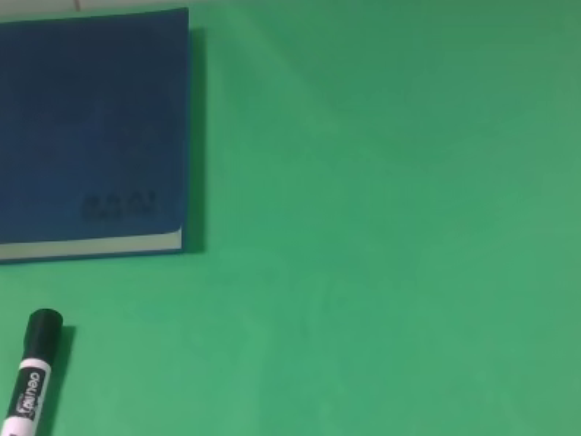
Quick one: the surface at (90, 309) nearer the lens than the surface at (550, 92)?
Yes.

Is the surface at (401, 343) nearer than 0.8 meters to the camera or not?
Yes.

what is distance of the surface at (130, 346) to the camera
~0.448 meters.

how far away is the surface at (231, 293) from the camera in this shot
~0.470 meters.

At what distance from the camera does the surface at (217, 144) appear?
~0.560 meters.

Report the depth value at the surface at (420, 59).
~0.616 meters.

